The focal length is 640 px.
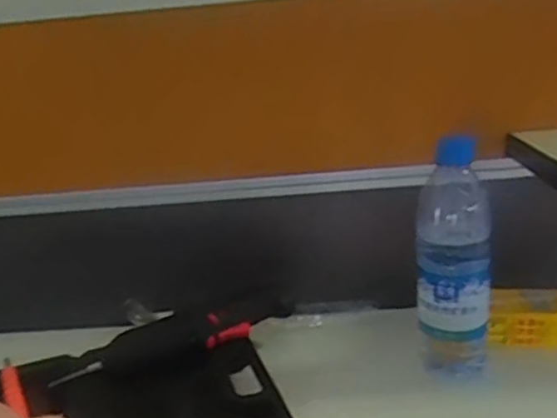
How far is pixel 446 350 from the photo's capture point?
0.602 meters

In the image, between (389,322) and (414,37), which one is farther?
(389,322)

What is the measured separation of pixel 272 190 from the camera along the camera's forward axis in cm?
68.2

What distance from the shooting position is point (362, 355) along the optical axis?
25.42 inches

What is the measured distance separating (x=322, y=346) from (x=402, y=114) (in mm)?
304

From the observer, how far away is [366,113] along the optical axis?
827 millimetres

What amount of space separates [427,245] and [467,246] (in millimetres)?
33

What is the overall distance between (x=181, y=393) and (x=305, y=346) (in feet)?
0.496

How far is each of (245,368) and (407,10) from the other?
14.34 inches

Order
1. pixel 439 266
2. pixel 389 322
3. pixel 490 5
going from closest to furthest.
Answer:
1. pixel 490 5
2. pixel 439 266
3. pixel 389 322

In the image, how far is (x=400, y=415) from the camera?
558 millimetres

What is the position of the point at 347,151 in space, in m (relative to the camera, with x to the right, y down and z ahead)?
(0.101, -0.083, 0.933)

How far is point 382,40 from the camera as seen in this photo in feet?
2.196

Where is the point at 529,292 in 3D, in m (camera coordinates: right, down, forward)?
(0.254, 0.084, 0.639)

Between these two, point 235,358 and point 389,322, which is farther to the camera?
point 389,322

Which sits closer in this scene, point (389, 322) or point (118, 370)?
point (118, 370)

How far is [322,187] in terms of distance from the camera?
0.681 meters

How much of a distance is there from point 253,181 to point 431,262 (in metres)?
0.215

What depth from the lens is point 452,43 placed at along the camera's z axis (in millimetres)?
573

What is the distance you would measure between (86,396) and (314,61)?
488 mm

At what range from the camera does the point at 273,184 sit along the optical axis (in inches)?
26.72

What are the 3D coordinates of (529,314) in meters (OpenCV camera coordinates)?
(0.243, 0.102, 0.610)

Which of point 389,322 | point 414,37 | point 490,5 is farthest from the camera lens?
point 389,322
